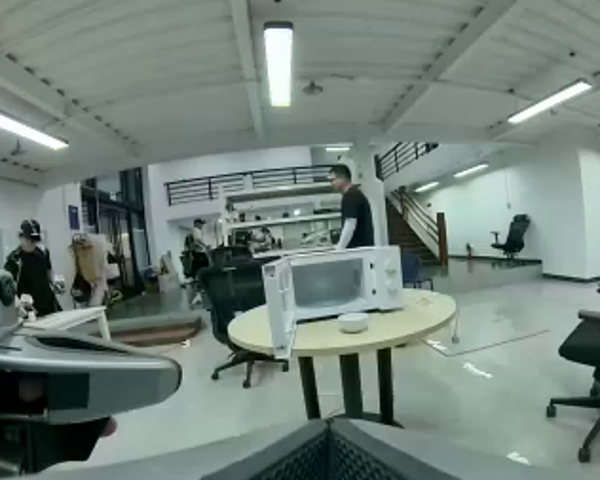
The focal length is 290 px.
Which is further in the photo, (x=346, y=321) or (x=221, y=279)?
(x=221, y=279)

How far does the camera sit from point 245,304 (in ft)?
7.22

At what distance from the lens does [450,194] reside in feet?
19.79

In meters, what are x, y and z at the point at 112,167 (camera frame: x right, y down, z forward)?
(-2.935, -1.186, 4.167)

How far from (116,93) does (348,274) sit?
314.7cm

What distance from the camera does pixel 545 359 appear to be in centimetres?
165.7

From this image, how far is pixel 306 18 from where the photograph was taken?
6.963ft

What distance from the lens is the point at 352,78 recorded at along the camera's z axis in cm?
277.0

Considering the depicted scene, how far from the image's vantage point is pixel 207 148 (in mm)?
4261

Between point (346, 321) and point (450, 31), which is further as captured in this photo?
point (450, 31)

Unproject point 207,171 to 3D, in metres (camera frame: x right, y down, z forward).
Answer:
(-1.862, -1.396, 5.741)

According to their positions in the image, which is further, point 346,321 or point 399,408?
point 399,408

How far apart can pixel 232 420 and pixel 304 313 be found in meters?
1.22

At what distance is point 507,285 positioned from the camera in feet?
14.18

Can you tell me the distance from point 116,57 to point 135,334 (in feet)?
11.41

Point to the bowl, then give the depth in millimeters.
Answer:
[352,325], 863 millimeters

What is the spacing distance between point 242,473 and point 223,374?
2.79 metres

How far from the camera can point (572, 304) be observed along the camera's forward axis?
270.2cm
